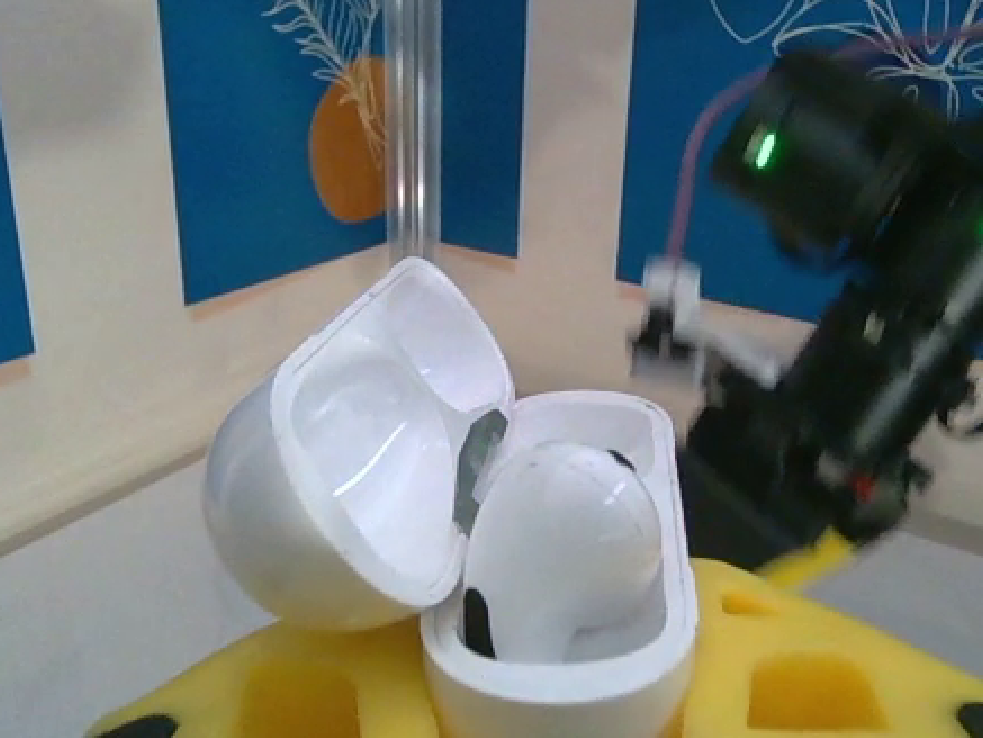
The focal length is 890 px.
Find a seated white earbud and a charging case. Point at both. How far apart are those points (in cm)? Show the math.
Seated white earbud: pixel (563, 547), depth ≈ 6.7 cm
Charging case: pixel (338, 484), depth ≈ 6.5 cm
Gap in the image plane ≈ 1.7 cm
Depth gap = 6.7 - 6.5 = 0.2 cm
Distance = sqrt(gap in the image plane^2 + depth gap^2) = sqrt(1.7^2 + 0.2^2) = 1.7 cm
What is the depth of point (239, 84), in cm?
73.1
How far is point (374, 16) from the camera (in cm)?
85.6
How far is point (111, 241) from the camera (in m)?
0.657
